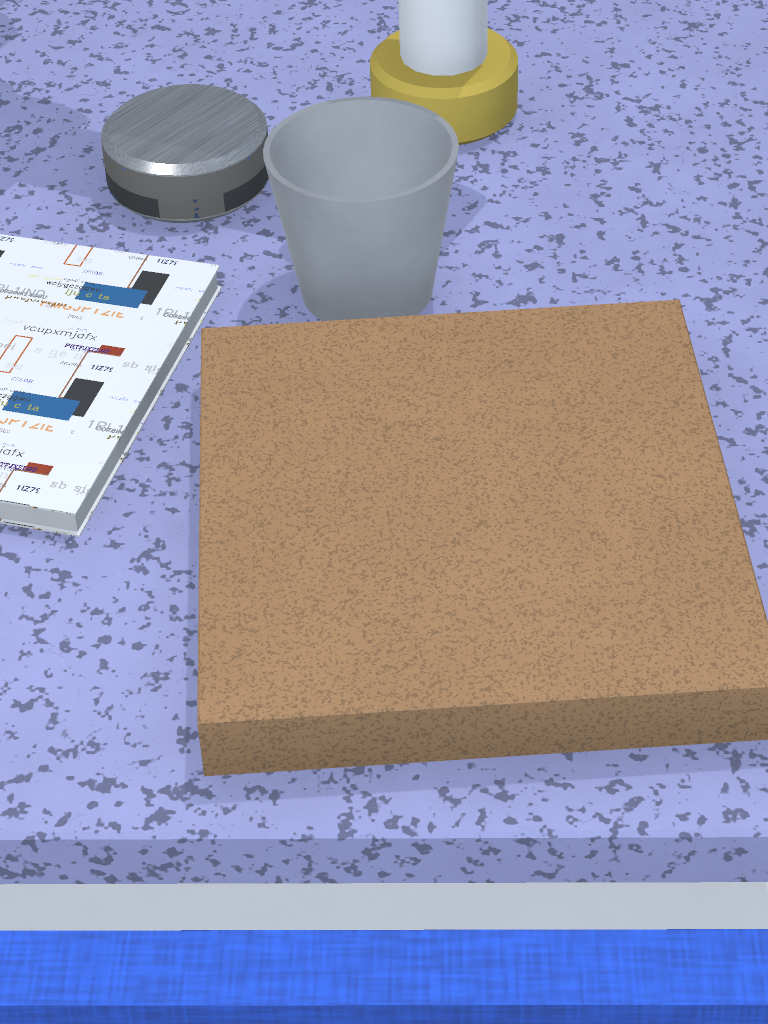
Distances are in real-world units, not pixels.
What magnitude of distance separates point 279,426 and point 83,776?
0.606ft

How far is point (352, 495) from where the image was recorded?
877 mm

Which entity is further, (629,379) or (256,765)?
(629,379)

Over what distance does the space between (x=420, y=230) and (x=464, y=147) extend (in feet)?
0.555

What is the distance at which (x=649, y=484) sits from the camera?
0.877 metres

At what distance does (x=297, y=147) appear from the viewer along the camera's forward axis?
1011 millimetres

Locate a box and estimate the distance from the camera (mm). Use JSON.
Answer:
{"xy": [467, 542], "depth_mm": 854}

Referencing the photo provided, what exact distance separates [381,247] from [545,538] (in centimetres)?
18.7

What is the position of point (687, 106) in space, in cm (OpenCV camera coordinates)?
(16.4, -21.9, 115.3)

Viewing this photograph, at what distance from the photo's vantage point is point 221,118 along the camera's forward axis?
1.092 metres

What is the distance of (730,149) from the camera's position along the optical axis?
112.0cm

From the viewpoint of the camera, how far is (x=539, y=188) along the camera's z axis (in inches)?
43.23

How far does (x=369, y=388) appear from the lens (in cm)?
93.0

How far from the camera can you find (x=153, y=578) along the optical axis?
2.917 ft

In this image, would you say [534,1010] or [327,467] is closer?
[534,1010]

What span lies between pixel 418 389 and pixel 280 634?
0.519ft

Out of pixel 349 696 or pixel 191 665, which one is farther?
pixel 191 665

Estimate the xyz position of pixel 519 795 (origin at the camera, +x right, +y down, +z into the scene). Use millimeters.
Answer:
(50, 105, 795)
